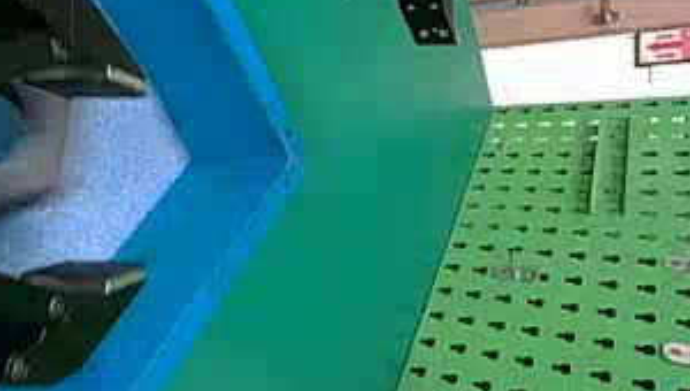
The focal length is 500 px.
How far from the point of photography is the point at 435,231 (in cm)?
88.1

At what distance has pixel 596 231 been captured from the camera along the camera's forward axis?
82.7 cm

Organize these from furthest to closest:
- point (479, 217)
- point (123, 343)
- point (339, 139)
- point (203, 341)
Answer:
point (479, 217) → point (339, 139) → point (203, 341) → point (123, 343)

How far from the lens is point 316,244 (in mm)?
581

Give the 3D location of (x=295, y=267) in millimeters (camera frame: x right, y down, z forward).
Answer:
(-54, 80, 551)

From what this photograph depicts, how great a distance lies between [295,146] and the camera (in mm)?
369

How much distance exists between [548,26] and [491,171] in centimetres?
80.1

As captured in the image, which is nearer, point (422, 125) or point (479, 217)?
point (422, 125)

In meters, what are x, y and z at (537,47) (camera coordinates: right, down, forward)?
(0.600, -0.464, 1.524)

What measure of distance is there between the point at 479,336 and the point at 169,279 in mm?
581

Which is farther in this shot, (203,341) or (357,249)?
(357,249)

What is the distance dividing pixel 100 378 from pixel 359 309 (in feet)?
1.399

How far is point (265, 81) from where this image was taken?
1.109ft

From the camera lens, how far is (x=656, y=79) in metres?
1.220

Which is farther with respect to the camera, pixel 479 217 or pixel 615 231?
pixel 479 217

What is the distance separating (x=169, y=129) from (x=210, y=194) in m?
0.067

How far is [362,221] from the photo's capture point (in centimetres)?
66.7

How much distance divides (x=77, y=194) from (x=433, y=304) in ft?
2.095

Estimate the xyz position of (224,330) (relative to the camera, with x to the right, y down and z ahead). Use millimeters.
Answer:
(-111, 124, 463)

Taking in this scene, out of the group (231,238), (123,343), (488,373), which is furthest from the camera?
(488,373)

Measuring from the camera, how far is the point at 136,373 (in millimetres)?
267

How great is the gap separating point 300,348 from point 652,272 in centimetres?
54.5

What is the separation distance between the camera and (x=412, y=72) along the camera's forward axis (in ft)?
2.614
